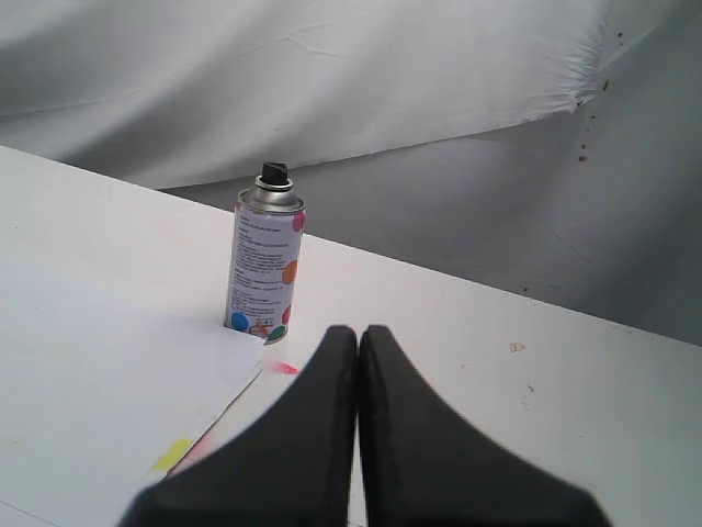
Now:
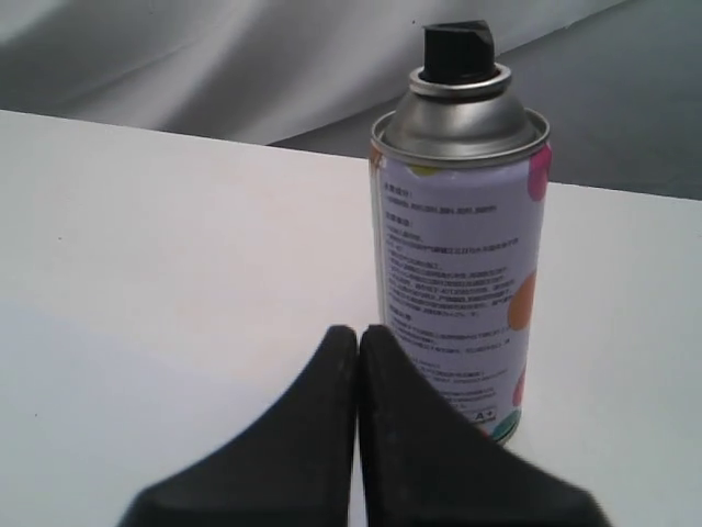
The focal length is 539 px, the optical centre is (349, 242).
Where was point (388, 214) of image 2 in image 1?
[240, 228]
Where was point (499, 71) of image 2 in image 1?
[288, 183]
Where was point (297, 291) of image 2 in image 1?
[181, 276]
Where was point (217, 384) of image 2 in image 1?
[136, 309]
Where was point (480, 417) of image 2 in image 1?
[266, 323]
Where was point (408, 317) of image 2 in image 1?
[242, 273]
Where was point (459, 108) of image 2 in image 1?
[272, 193]
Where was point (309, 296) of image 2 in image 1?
[188, 279]
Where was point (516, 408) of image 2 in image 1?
[284, 325]
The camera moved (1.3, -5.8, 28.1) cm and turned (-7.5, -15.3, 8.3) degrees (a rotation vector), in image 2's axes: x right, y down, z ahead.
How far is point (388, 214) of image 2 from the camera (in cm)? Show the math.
Match in image 1: (240, 228)
Lens distortion: small
Corrected for the turn = (240, 228) rotated by (7.5, 15.3, -8.3) degrees = (379, 163)
Disparity in y = 163 − 214 = -51 px
Pixels from centre = 163 − 242 = -79 px
Depth = (focal length × move down − pixels from centre × move ahead) / disparity = (539 × (-5.8) − (-79) × 28.1) / (-51) = (-3126.2 − (-2219.9)) / (-51) = -906.3 / (-51) = 17.8 cm
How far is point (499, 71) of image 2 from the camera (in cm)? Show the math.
Match in image 1: (288, 183)
Lens distortion: small
Corrected for the turn = (288, 183) rotated by (7.5, 15.3, -8.3) degrees = (419, 109)
Disparity in x = 419 − 499 = -80 px
Pixels from centre = 419 − 349 = 70 px
Depth = (focal length × move right − pixels from centre × move ahead) / disparity = (539 × 1.3 − 70 × 28.1) / (-80) = (700.7 − 1967) / (-80) = -1266.3 / (-80) = 15.8 cm
